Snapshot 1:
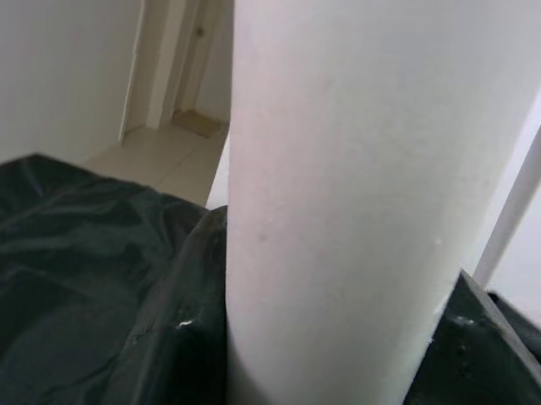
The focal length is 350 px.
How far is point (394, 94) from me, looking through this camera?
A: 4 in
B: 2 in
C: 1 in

B

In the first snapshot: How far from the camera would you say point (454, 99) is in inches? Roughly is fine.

2 in

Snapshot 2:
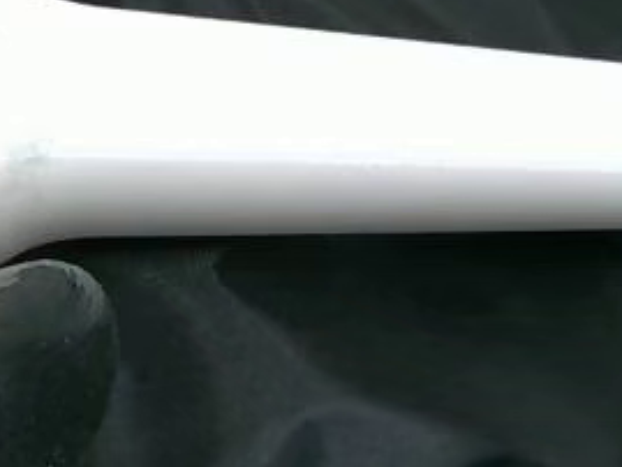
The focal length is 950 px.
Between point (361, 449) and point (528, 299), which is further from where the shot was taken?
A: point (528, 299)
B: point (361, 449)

A

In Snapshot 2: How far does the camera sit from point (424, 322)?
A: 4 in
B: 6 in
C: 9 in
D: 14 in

B

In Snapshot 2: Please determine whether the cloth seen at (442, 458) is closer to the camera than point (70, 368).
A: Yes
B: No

B

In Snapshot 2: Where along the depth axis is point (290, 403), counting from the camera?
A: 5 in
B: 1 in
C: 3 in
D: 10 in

A

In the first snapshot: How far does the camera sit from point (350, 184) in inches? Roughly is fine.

2 in

